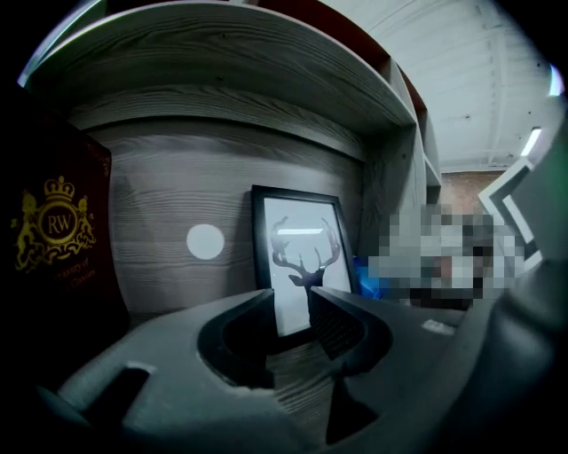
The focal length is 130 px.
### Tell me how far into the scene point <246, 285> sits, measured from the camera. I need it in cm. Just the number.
18.6

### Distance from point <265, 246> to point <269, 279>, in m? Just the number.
0.038

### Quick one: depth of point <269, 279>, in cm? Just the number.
14.3

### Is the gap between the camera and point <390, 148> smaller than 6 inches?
no

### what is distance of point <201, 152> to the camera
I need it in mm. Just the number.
144

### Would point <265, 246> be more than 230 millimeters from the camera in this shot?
no

